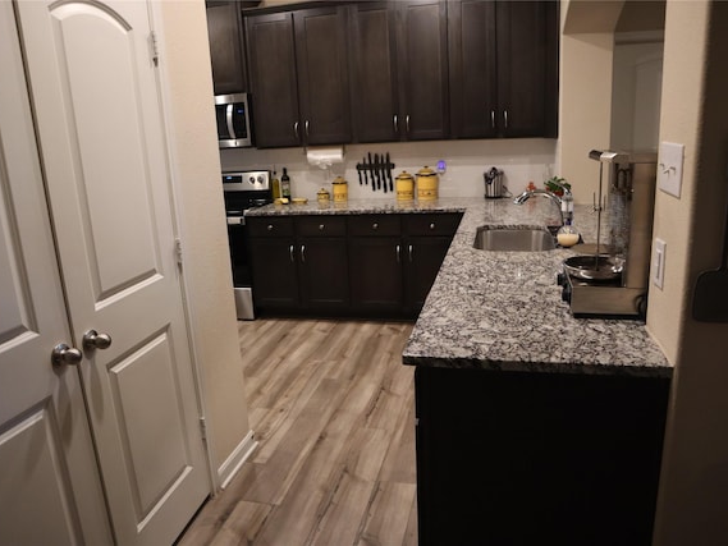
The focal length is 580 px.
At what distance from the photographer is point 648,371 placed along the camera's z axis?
1.37 metres

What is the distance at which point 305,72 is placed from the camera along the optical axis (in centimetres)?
441

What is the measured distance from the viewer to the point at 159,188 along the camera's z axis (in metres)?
2.02

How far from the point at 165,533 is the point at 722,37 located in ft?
7.17

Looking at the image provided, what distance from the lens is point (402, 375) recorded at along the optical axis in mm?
3491

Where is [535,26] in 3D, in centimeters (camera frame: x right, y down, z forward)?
(117, -169, 400)

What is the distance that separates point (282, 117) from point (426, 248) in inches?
60.9

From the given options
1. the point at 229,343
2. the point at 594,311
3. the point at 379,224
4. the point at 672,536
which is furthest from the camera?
the point at 379,224

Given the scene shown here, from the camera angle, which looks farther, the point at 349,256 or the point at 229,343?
the point at 349,256

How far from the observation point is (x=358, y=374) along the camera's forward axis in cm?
357

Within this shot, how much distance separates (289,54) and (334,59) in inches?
13.8

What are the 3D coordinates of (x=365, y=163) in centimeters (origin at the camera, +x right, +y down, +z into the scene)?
(1, -91, 481)

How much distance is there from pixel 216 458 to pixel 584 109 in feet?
10.3

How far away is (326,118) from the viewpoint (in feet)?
14.7

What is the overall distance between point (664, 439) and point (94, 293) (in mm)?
1581

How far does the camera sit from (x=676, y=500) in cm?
139

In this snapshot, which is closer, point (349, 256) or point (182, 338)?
point (182, 338)

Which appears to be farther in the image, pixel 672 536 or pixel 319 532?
pixel 319 532

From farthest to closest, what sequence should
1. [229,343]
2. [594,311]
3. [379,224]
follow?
[379,224] > [229,343] > [594,311]

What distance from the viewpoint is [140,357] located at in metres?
1.92

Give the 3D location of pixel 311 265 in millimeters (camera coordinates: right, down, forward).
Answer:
(-407, -59, 4491)

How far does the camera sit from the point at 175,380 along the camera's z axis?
7.03 feet

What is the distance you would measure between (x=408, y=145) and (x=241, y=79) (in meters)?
1.42
